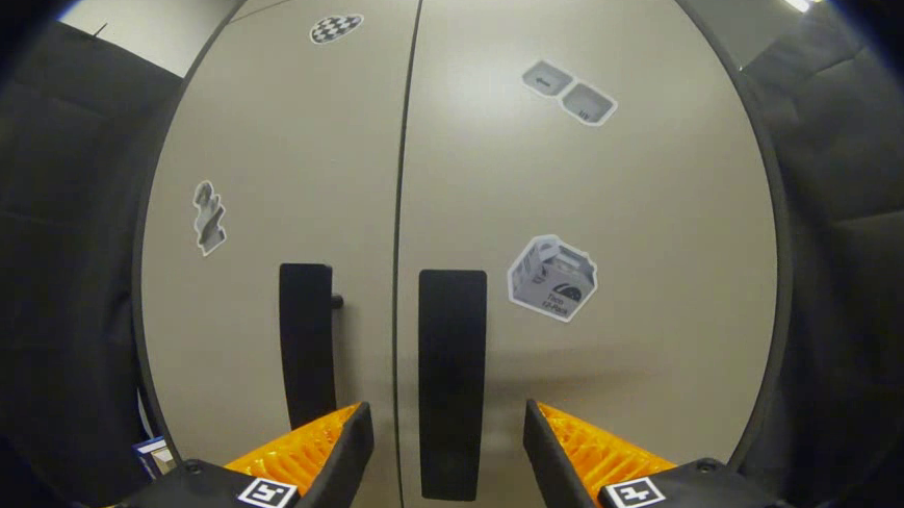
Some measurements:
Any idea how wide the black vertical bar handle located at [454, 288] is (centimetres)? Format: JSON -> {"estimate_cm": 3.1}
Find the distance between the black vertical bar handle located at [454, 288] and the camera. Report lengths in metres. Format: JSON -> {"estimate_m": 0.149}
